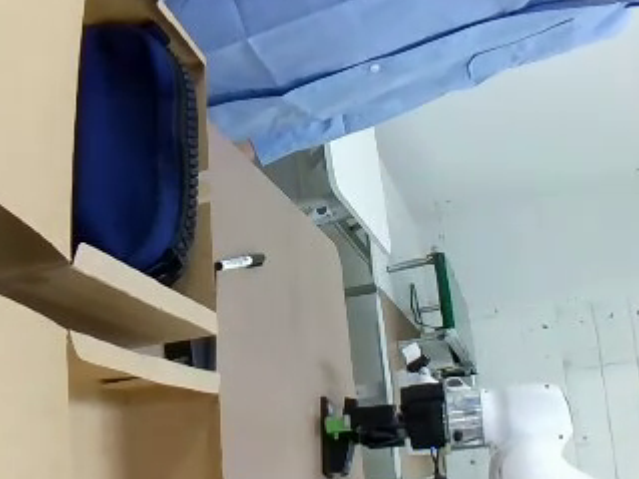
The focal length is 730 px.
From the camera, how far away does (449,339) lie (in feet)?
8.42

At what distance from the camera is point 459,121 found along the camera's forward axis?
10.638ft

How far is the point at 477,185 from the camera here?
144.18 inches

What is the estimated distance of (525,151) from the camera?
3408 mm

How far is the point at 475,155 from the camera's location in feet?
11.36

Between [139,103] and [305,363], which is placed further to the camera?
[305,363]

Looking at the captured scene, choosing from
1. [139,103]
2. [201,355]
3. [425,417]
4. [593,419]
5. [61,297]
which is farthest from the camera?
[593,419]

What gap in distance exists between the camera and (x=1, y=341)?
0.28 m

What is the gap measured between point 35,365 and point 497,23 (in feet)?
2.17

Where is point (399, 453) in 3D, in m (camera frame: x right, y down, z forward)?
(0.231, 0.607, 1.997)

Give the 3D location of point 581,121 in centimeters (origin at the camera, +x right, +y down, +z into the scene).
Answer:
(121.0, -57.1, 320.8)

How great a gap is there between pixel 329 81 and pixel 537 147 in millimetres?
2757

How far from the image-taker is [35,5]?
1.139 feet

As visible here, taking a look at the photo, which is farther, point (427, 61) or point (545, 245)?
point (545, 245)

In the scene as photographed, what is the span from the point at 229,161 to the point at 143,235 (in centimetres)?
38.1

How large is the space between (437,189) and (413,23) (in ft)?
9.70

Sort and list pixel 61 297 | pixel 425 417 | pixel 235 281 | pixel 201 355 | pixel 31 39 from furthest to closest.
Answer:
pixel 425 417 → pixel 235 281 → pixel 201 355 → pixel 61 297 → pixel 31 39

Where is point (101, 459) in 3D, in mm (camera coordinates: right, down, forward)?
(-156, 154, 483)

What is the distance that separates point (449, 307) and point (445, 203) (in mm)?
1538

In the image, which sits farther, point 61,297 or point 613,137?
point 613,137

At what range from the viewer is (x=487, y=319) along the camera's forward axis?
139.12 inches

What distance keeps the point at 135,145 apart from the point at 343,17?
0.36 m

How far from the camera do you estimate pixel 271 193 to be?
0.99m
